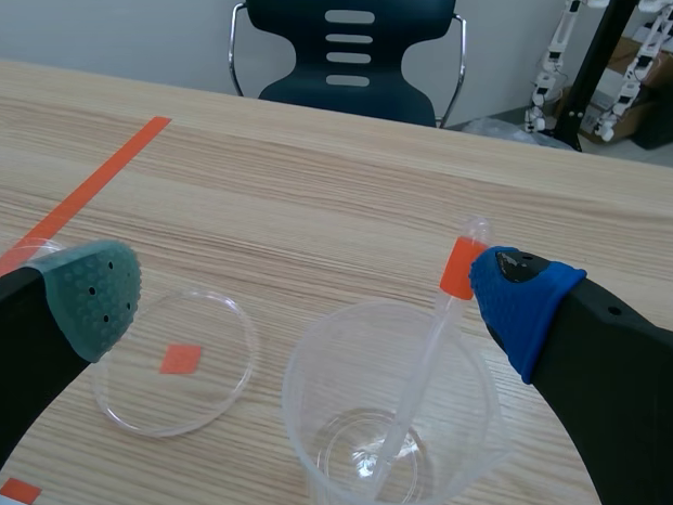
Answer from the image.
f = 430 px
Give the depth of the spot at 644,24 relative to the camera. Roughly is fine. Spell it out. one hundred fifty-seven centimetres
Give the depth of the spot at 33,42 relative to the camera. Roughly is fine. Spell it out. eighty-nine centimetres
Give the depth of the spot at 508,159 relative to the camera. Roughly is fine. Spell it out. thirty-nine centimetres
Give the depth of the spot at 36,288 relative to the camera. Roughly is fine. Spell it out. eight centimetres
